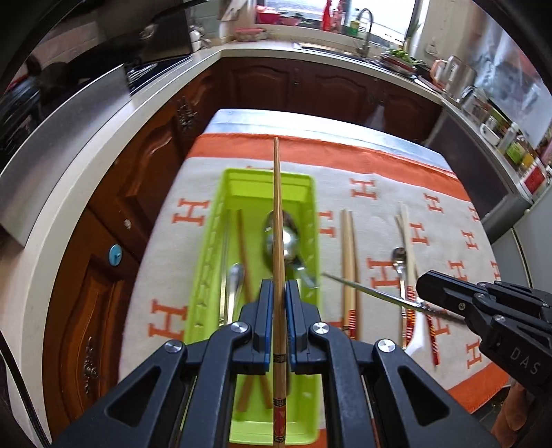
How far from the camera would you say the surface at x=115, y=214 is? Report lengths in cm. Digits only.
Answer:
29.0
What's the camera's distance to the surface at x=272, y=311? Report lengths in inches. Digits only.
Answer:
3.7
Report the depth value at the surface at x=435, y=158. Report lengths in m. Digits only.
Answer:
0.453
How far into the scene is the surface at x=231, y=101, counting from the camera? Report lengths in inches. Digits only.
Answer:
32.3
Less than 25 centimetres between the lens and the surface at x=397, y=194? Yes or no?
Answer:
no
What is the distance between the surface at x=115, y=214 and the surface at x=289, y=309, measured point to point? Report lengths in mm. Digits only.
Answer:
352
